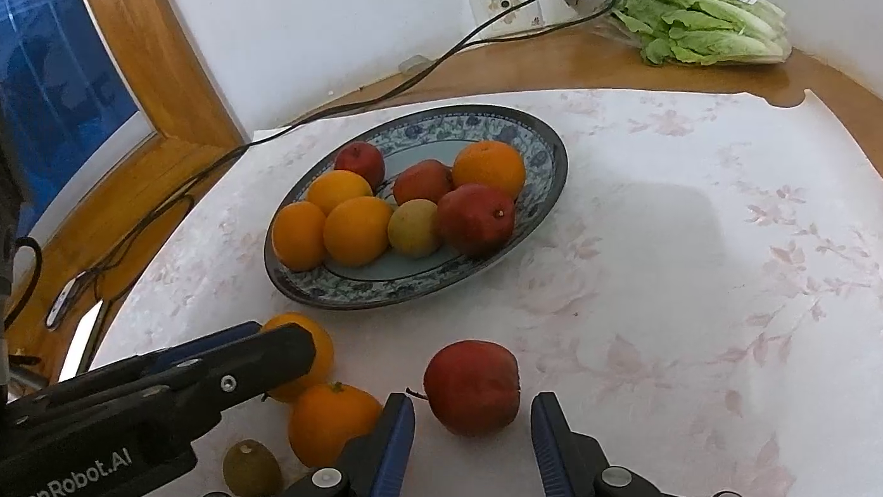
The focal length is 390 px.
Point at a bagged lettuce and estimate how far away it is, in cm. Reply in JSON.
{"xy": [679, 21], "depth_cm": 27.3}
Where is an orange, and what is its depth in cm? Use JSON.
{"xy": [331, 414], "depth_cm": 11.4}
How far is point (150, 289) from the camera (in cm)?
25.8
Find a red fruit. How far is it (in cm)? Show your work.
Pixel: (472, 380)
Edge pixels: (424, 388), (519, 388)
Size in the image = 519 - 424 = 95 px
Real size ≈ 2.9 cm
Distance from the camera = focal length * real size / size in the image = 390 * 2.9 / 95 = 11.9 cm
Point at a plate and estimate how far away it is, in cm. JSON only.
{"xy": [433, 133], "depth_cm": 25.4}
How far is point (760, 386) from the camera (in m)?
0.110
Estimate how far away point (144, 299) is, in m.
0.252
